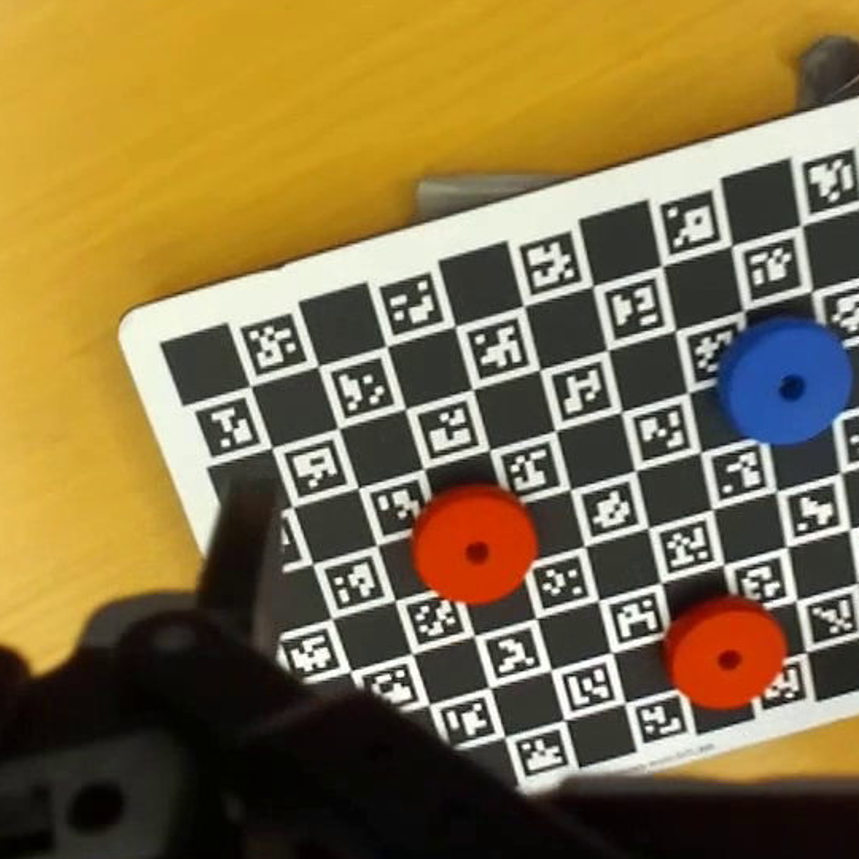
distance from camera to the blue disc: 33.3 cm
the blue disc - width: 3.8 cm
